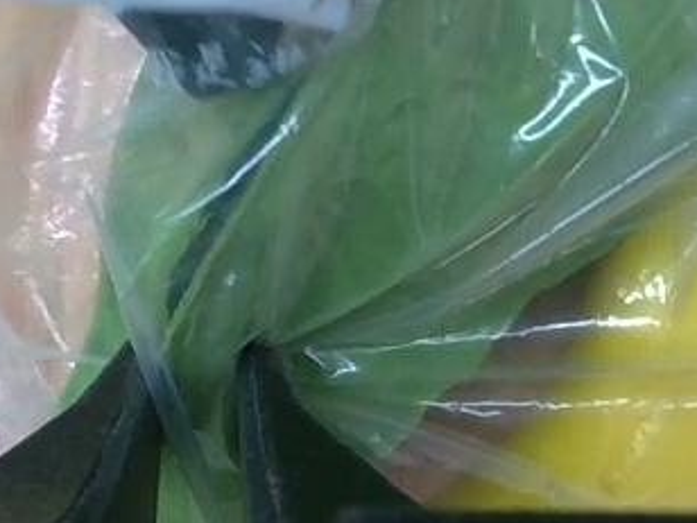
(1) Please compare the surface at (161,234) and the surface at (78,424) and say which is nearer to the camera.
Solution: surface at (78,424)
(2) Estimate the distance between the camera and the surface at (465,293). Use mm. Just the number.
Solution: 165
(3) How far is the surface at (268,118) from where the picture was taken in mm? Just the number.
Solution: 150
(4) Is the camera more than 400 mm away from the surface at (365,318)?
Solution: no
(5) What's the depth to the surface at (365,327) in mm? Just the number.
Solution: 162
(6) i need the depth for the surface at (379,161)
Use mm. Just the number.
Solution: 159
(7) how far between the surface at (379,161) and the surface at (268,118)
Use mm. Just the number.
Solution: 22
